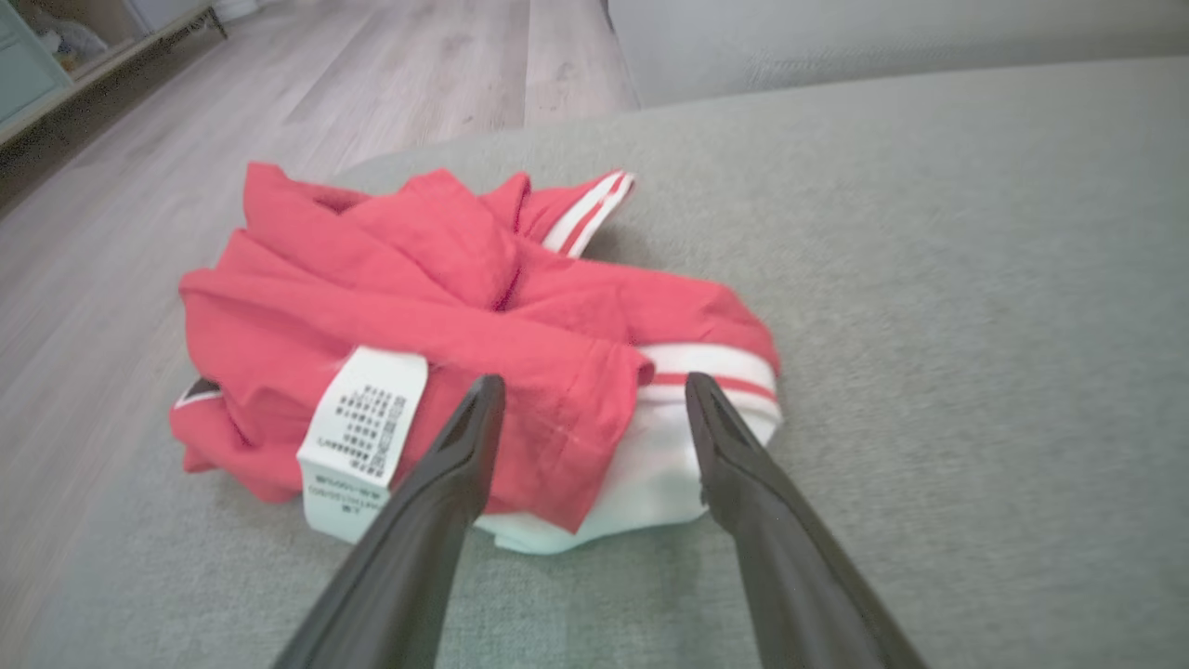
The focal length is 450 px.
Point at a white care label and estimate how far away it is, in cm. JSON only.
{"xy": [367, 428], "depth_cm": 11.3}
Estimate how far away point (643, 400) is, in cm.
12.6
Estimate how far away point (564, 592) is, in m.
0.12
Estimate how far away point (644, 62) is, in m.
0.74
